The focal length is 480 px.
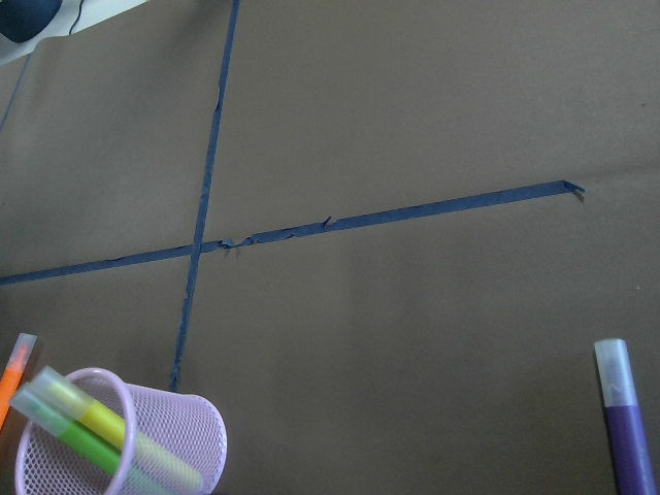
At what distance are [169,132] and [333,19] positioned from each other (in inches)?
8.33

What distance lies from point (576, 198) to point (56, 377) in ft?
1.14

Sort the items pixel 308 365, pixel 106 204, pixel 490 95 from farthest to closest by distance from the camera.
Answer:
1. pixel 106 204
2. pixel 490 95
3. pixel 308 365

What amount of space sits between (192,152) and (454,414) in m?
0.36

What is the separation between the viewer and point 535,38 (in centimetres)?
37.7

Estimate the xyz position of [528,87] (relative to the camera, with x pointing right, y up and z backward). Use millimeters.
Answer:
(150, 121, -362)

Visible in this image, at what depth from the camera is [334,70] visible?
1.492ft

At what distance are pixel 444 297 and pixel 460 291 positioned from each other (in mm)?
11

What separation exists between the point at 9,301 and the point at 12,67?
448mm

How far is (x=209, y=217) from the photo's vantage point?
1.459 feet

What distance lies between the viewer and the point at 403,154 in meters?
0.38

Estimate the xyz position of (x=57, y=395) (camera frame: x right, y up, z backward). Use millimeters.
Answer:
(-165, -90, -287)

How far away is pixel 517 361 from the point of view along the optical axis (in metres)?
0.29

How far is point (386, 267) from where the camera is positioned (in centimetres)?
35.0

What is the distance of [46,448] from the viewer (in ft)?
1.00

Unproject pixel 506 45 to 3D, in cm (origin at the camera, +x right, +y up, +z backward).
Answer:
(14.2, 16.2, -38.6)

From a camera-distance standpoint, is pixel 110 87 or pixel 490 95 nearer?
pixel 490 95

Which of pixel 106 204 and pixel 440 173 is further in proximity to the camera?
pixel 106 204

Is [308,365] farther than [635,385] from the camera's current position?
Yes

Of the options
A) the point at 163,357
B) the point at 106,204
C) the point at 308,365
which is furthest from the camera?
the point at 106,204

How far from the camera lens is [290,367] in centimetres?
35.0

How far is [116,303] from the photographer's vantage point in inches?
17.72

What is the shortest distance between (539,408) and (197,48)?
517mm
